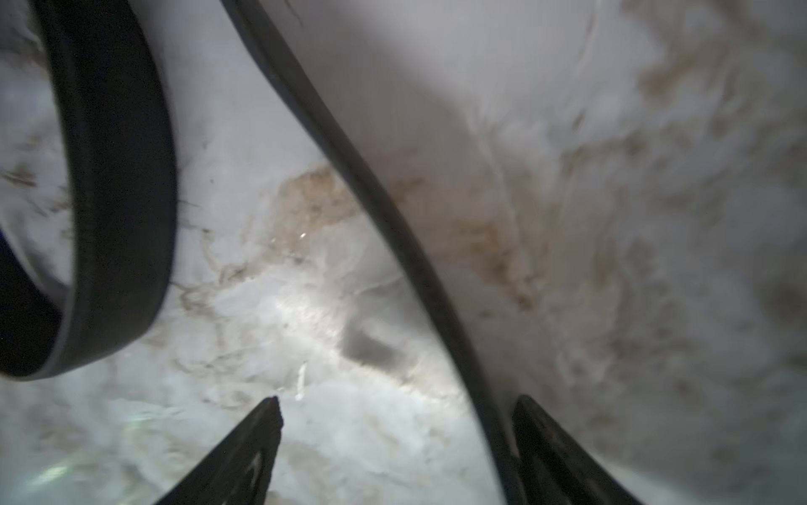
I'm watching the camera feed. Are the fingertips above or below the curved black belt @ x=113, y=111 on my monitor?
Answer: below
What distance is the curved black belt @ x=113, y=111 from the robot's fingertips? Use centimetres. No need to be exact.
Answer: 14
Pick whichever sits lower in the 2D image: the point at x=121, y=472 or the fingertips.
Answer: the point at x=121, y=472
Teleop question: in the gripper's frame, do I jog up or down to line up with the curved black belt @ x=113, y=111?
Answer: up
